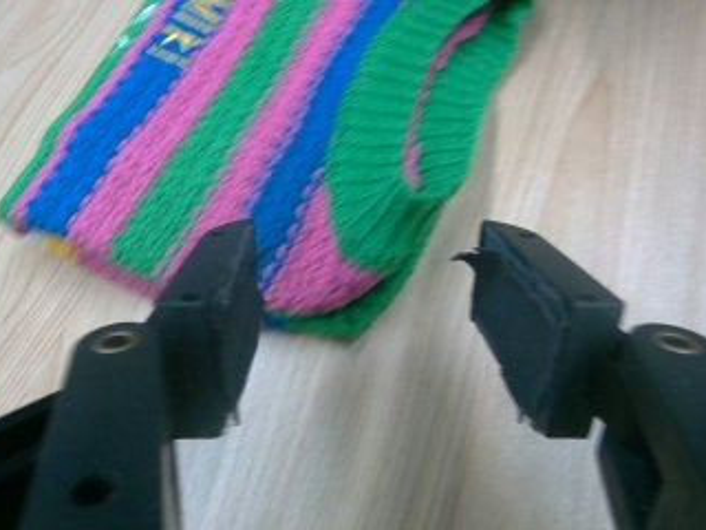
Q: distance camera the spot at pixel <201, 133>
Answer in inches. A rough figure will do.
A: Roughly 6 in
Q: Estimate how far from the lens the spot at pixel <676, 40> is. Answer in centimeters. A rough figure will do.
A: Roughly 17 cm
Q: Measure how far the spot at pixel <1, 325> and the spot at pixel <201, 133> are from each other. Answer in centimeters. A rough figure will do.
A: Roughly 9 cm
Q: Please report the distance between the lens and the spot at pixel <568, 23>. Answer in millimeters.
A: Roughly 176 mm
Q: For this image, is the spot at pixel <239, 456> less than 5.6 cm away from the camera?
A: No
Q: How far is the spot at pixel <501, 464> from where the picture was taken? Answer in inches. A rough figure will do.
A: Roughly 5 in
